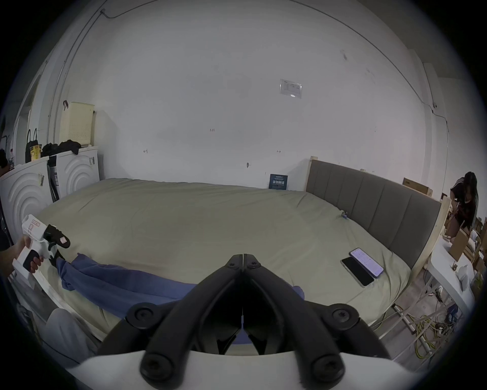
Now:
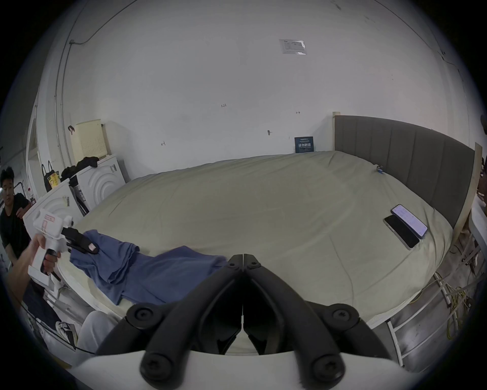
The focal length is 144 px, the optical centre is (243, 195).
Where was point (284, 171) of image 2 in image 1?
[255, 205]
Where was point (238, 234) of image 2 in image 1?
[205, 259]
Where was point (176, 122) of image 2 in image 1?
[164, 133]
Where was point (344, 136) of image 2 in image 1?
[317, 180]
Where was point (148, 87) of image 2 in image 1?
[147, 90]
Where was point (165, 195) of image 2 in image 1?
[138, 206]
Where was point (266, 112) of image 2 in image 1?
[249, 145]
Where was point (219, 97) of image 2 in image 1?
[209, 121]
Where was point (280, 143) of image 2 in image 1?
[256, 176]
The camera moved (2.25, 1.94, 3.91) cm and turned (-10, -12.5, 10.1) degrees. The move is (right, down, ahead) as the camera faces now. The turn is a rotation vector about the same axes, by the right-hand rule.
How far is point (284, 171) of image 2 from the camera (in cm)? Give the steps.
Same point in image 1: (255, 205)
Lens distortion: small
With the camera's turn undone = (255, 205) rotated by (10, 12.5, -10.1) degrees = (287, 174)
Shift in x = 287 - 284 = 3 px, too small to triangulate
Depth ≈ 74.2 cm
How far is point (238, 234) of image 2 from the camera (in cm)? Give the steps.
Same point in image 1: (205, 259)
Lens distortion: too large to triangulate
Depth ≈ 39.3 cm
